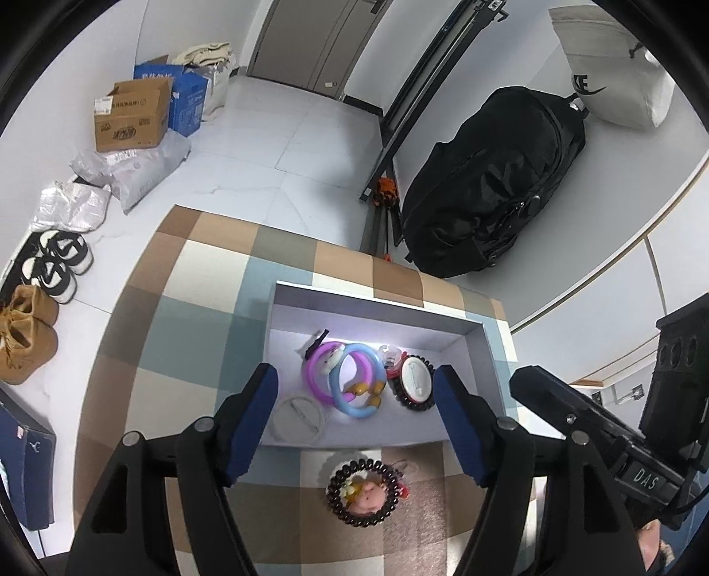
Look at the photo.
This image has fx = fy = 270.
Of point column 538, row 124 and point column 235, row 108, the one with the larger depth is point column 235, row 108.
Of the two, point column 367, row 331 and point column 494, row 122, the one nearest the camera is point column 367, row 331.
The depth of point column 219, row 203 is 80.1 centimetres.
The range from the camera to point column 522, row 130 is 31.4 centimetres.
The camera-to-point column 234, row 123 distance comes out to 109.1 centimetres.
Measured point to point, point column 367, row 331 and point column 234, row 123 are 143.3 centimetres apart.
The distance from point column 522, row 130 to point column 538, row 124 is 3.2 centimetres.
